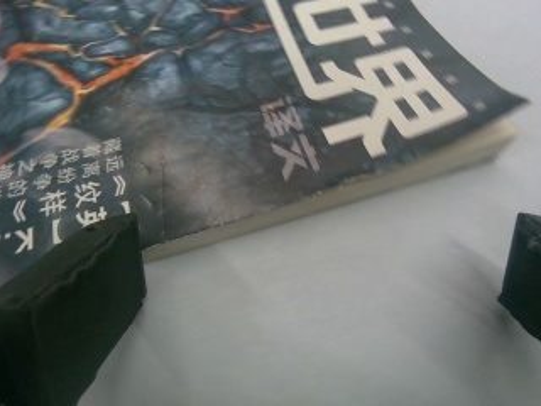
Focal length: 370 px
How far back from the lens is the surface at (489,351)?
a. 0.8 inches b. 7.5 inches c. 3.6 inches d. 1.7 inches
c

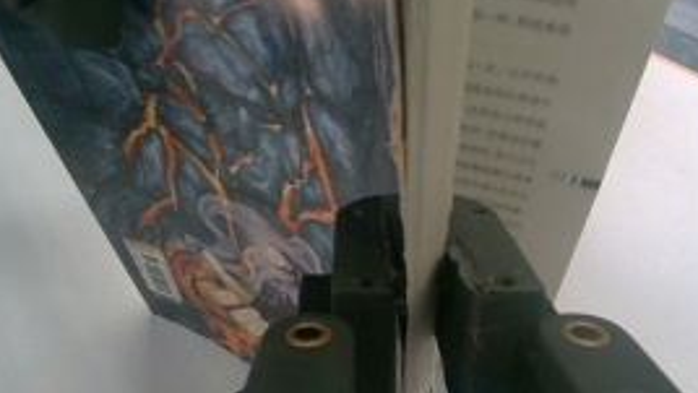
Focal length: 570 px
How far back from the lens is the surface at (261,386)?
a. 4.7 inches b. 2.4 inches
b

